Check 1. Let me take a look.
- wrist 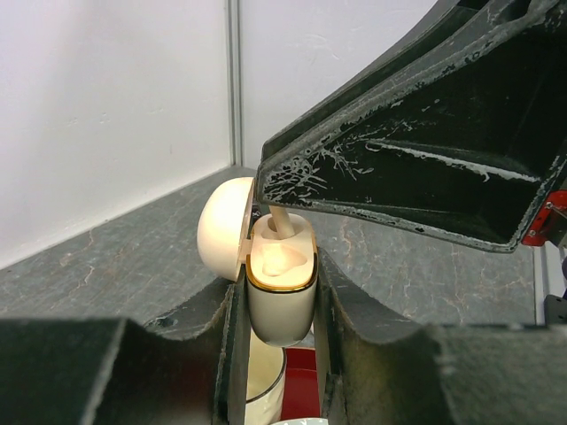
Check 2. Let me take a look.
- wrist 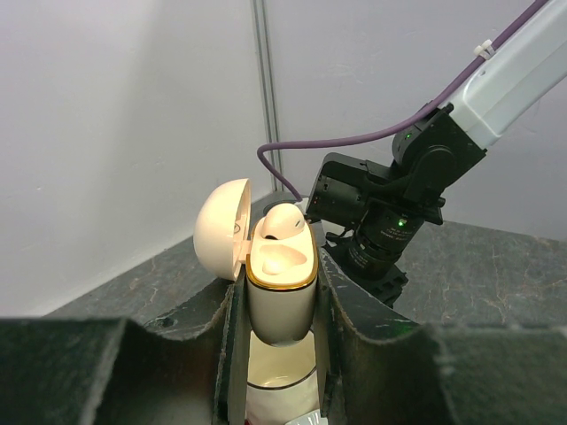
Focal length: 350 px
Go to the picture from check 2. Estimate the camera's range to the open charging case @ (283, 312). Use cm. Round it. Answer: 10
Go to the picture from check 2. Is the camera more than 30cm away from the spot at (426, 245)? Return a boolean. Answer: true
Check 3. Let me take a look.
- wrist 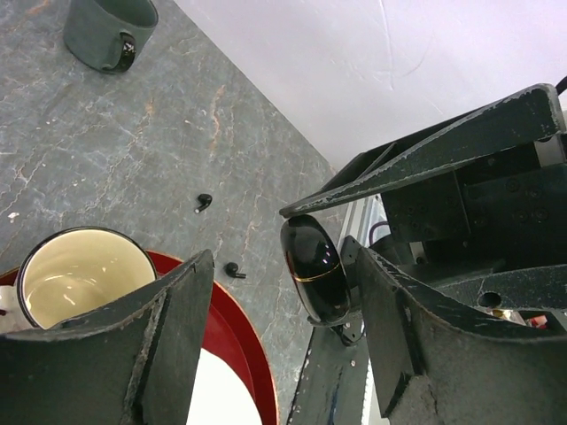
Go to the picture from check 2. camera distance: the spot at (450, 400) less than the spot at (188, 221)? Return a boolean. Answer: true
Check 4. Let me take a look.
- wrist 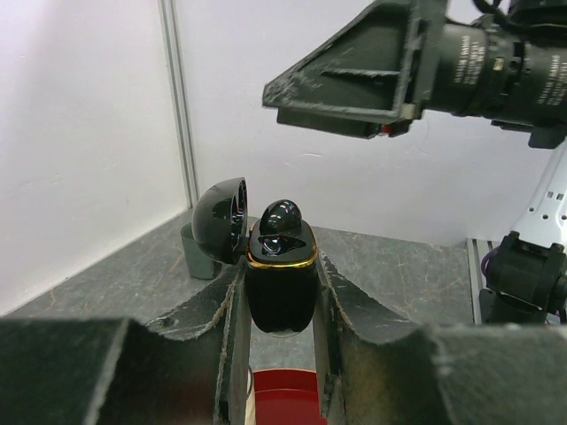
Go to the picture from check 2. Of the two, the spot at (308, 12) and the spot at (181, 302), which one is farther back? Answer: spot at (308, 12)
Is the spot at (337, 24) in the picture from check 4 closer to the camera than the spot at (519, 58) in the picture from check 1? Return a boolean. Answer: false
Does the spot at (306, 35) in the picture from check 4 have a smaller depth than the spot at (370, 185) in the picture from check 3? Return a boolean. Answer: false
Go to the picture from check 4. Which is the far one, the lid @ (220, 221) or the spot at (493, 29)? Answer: spot at (493, 29)
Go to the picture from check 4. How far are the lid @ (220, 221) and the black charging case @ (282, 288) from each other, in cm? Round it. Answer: 3
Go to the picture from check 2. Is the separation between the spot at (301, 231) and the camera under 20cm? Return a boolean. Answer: true
